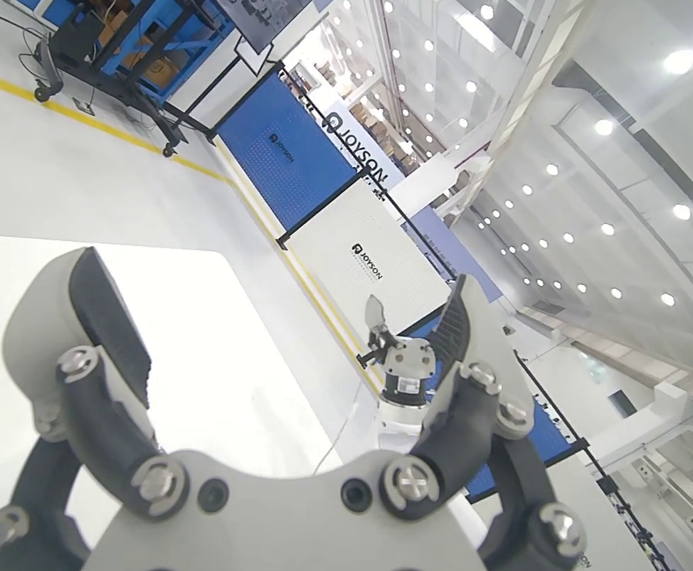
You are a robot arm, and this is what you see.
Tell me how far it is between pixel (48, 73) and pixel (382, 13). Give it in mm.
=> About 6328 millimeters, straight-line.
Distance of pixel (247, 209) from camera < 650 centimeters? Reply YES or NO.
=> YES
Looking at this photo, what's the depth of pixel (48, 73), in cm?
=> The depth is 141.5 centimeters.
